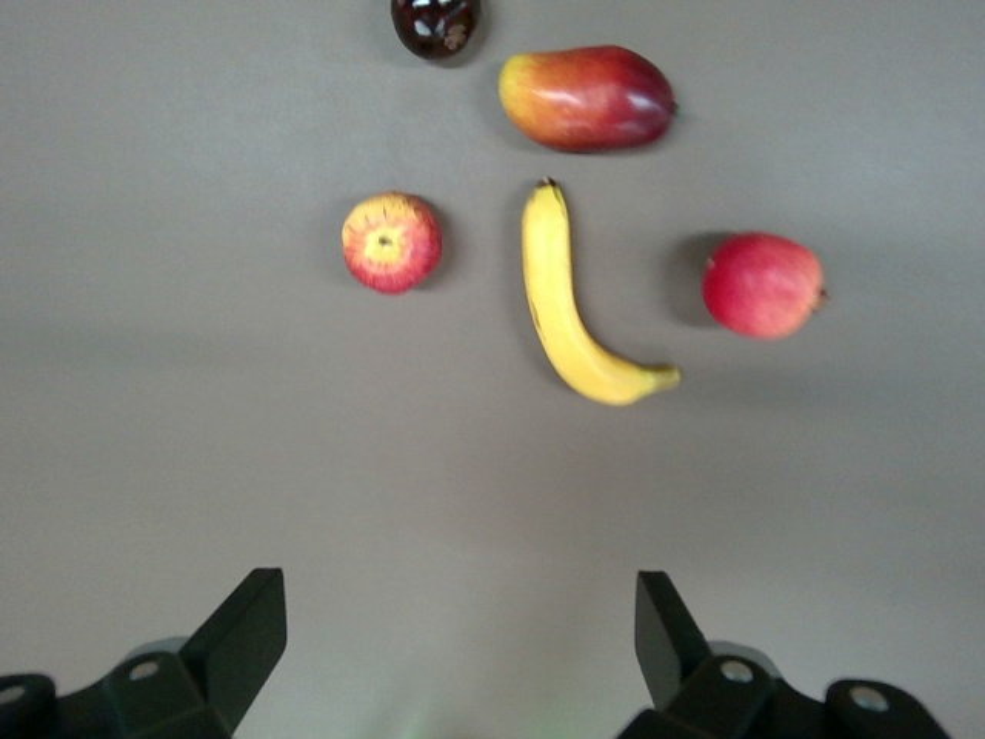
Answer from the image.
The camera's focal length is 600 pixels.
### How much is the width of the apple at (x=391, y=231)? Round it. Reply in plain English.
The breadth of the apple at (x=391, y=231) is about 7 cm.

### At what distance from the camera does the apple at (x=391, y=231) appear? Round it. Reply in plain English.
The camera's distance to the apple at (x=391, y=231) comes out to 42 cm.

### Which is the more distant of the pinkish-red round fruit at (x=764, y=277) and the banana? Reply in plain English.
Of the pinkish-red round fruit at (x=764, y=277) and the banana, the more distant from the viewpoint is the banana.

